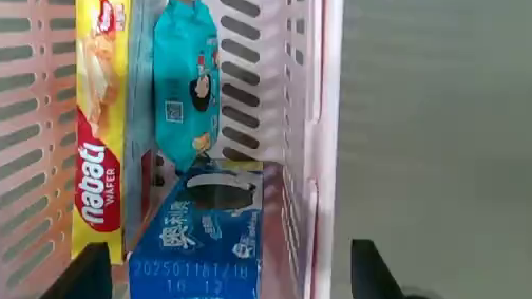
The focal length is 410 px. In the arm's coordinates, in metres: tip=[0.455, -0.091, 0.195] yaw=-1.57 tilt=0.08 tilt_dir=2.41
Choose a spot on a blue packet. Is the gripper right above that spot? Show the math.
Blue packet: at (197, 267)
Going straight down, the gripper lands at: (259, 126)
Error right in the image ≈ -0.018 m
Error up in the image ≈ -0.021 m
Image right, in the arm's axes = (cos(yaw), sin(yaw)) = (cos(-1.57), sin(-1.57)) = (0.001, -1.000)
Image up, in the arm's axes = (-sin(yaw), cos(yaw)) = (1.000, 0.001)
Move = error right × image right + error up × image up = -0.018 × (0.001, -1.000) + (-0.021) × (1.000, 0.001) = (-0.021, 0.018) m
Goal = tip + move = (0.455, -0.091) + (-0.021, 0.018) = (0.434, -0.073) m
Length of the move = √((-0.021)² + 0.018²) = 0.028 m
Lined up (within 0.02 m)? 0.028 ≥ 0.02, so no
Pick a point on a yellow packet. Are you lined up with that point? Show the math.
Yellow packet: at (102, 130)
Going straight down, the gripper lands at: (259, 126)
Error right in the image ≈ -0.091 m
Error up in the image ≈ 0.020 m
Image right, in the arm's axes = (cos(yaw), sin(yaw)) = (cos(-1.57), sin(-1.57)) = (0.001, -1.000)
Image up, in the arm's axes = (-sin(yaw), cos(yaw)) = (1.000, 0.001)
Move = error right × image right + error up × image up = -0.091 × (0.001, -1.000) + 0.020 × (1.000, 0.001) = (0.020, 0.091) m
Goal = tip + move = (0.455, -0.091) + (0.020, 0.091) = (0.475, 0.000) m
Length of the move = √(0.020² + 0.091²) = 0.093 m
Lined up (within 0.02 m)? 0.093 ≥ 0.02, so no
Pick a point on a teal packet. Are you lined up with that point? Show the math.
Teal packet: at (187, 93)
Going straight down, the gripper lands at: (259, 126)
Error right in the image ≈ -0.048 m
Error up in the image ≈ 0.036 m
Image right, in the arm's axes = (cos(yaw), sin(yaw)) = (cos(-1.57), sin(-1.57)) = (0.001, -1.000)
Image up, in the arm's axes = (-sin(yaw), cos(yaw)) = (1.000, 0.001)
Move = error right × image right + error up × image up = -0.048 × (0.001, -1.000) + 0.036 × (1.000, 0.001) = (0.036, 0.048) m
Goal = tip + move = (0.455, -0.091) + (0.036, 0.048) = (0.491, -0.043) m
Length of the move = √(0.036² + 0.048²) = 0.060 m
Lined up (within 0.02 m)? 0.060 ≥ 0.02, so no
